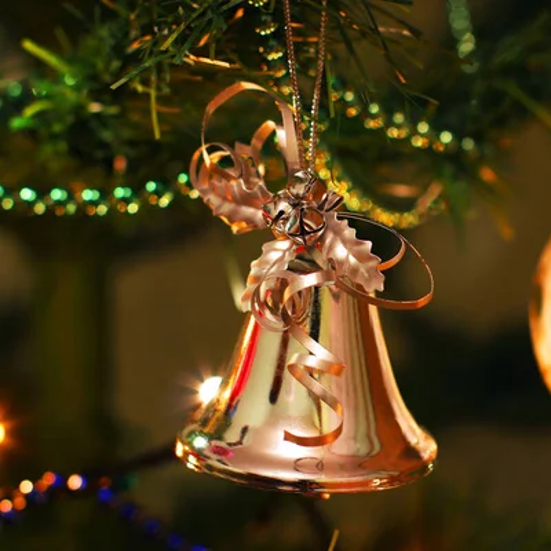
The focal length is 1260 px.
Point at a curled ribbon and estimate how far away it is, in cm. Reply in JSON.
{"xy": [292, 237], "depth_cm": 27.4}
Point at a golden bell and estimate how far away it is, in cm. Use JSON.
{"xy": [312, 409], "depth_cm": 27.5}
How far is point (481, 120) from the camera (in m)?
0.369
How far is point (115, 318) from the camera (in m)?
0.481
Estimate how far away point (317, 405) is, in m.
0.275
